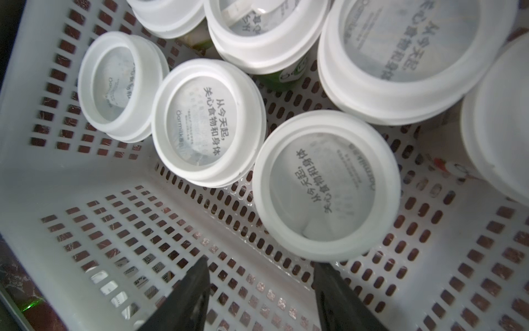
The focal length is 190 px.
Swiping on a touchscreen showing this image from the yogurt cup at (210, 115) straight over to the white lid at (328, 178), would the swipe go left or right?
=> right
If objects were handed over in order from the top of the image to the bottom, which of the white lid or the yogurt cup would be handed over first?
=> the yogurt cup
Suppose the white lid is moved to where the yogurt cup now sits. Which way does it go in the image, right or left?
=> left
